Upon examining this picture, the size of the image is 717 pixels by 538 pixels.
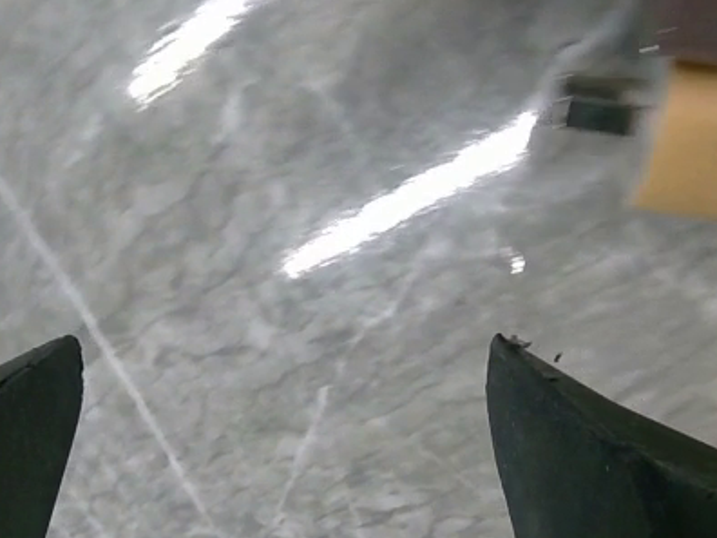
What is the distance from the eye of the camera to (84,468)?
1.043ft

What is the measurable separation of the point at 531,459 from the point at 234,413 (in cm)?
16.2

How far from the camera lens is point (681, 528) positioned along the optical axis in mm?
75

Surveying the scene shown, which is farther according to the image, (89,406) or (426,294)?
(89,406)

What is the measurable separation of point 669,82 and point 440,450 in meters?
0.16

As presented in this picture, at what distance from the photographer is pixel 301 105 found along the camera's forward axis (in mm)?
183

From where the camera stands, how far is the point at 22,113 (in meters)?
0.21

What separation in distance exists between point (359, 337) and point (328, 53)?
0.297ft

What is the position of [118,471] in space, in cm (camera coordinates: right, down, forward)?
(-10.8, 9.1, 31.2)

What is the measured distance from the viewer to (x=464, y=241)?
194 mm

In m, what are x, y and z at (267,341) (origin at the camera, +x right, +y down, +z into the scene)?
(-0.031, 0.024, 0.236)

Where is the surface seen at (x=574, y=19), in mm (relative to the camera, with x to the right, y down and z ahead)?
(46, -53, 154)

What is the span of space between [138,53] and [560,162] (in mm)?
112

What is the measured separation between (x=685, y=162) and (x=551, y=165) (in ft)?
0.18

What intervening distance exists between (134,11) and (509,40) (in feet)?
0.31

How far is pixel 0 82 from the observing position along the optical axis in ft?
0.67

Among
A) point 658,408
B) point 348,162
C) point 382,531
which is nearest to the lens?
point 348,162

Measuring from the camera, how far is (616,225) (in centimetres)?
18.0

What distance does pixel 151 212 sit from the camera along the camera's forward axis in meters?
0.22

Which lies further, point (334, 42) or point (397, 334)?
point (397, 334)

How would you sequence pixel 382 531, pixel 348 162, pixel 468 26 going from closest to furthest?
1. pixel 468 26
2. pixel 348 162
3. pixel 382 531

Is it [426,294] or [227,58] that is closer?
[227,58]

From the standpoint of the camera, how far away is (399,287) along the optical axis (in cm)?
20.9
